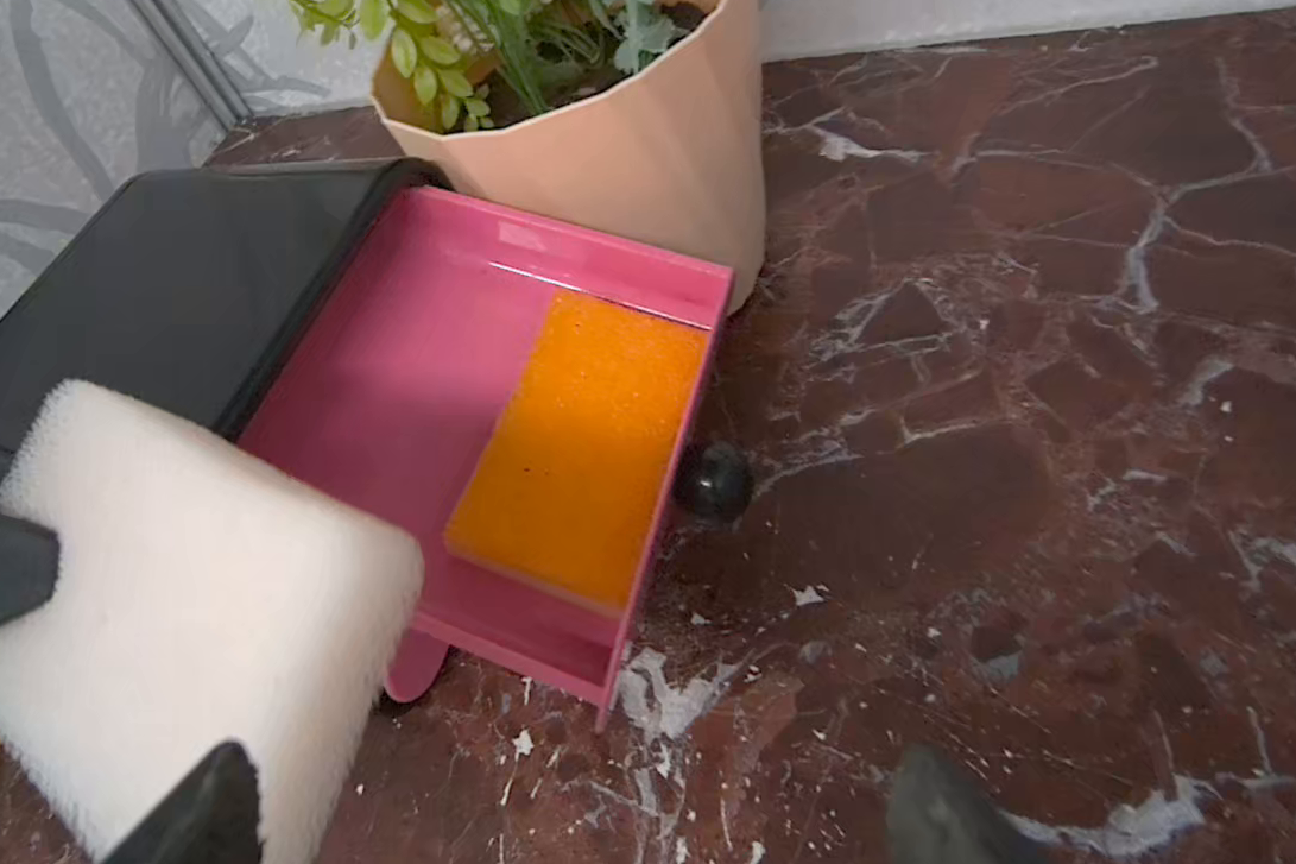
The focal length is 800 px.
What's the biggest dimension of the orange sponge at x=555, y=515?
a. 4.5 inches
b. 1.3 inches
c. 2.4 inches
d. 0.7 inches
a. 4.5 inches

How wide is the orange sponge at x=555, y=515, for grasping purposes?
a. 2.7 inches
b. 1.2 inches
a. 2.7 inches

From the camera, how far is the orange sponge at x=555, y=515?
a. 18.9 inches
b. 7.0 inches
c. 11.5 inches
d. 31.0 inches
c. 11.5 inches

